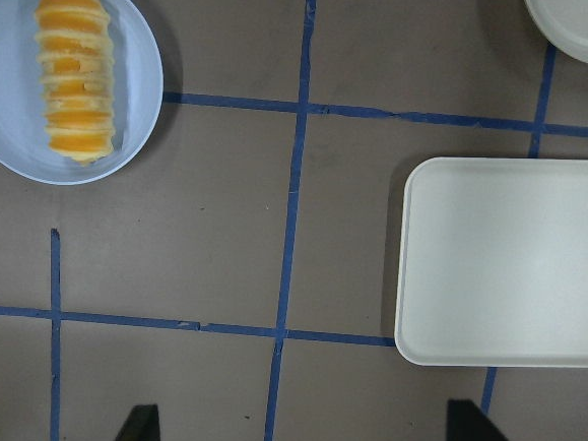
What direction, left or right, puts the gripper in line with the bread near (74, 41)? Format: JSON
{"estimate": "left"}
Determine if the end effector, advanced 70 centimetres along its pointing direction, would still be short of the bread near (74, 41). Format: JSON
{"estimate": false}
